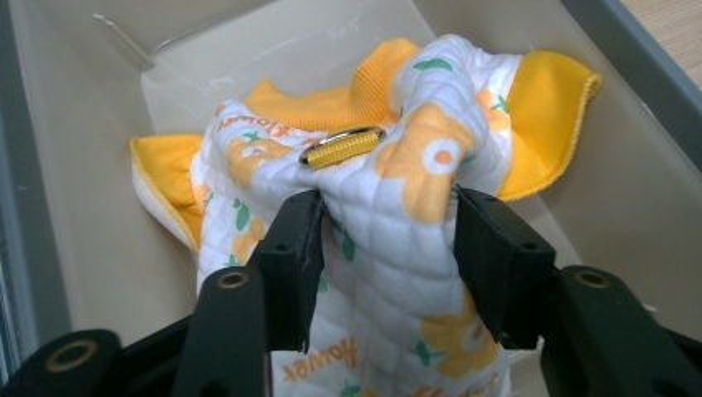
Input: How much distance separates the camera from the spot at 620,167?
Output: ~12.8 centimetres
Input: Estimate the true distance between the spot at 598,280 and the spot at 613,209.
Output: ~9.4 centimetres
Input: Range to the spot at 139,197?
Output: ~16.3 centimetres
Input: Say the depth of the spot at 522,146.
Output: ~13.7 centimetres
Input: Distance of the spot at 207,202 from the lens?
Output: ~16.4 centimetres
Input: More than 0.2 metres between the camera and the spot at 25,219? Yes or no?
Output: no
